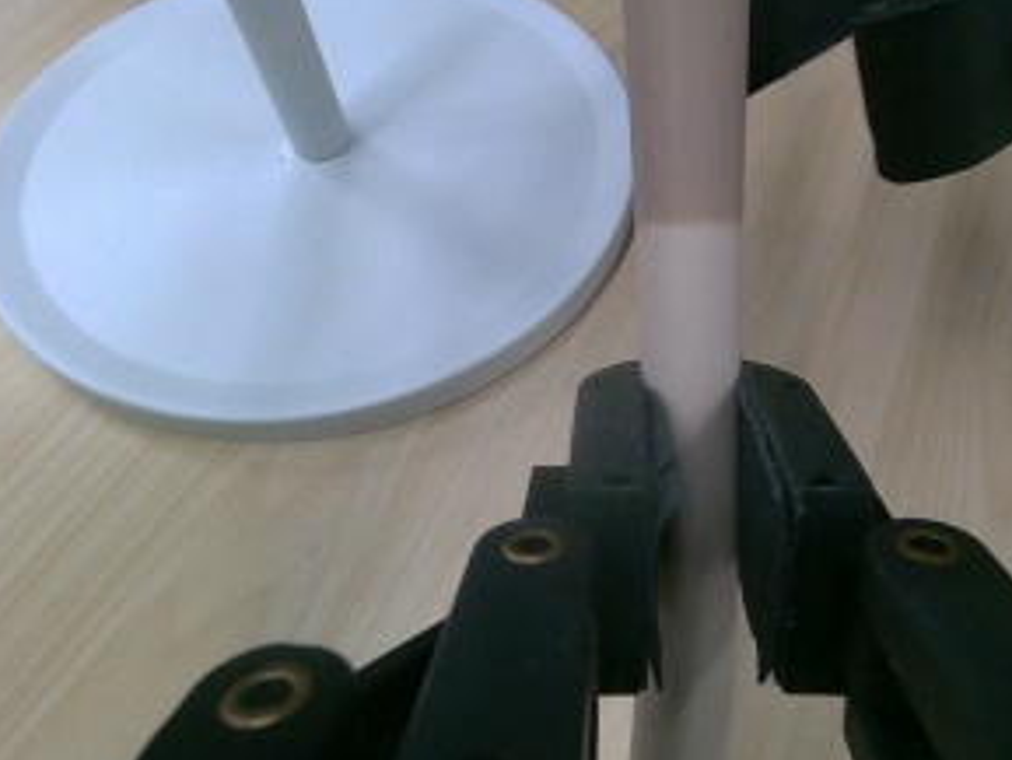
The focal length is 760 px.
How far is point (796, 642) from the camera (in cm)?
7.8
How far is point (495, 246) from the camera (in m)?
0.227
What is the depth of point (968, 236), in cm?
25.2
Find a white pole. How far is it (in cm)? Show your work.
Location: (274, 36)
Edges: (258, 64), (313, 42)
Apparent size = sqrt((313 - 258)^2 + (64 - 42)^2) = 59 px
Real size: about 1.7 cm
Distance = focal length * real size / apparent size = 760 * 1.7 / 59 = 21.9 cm
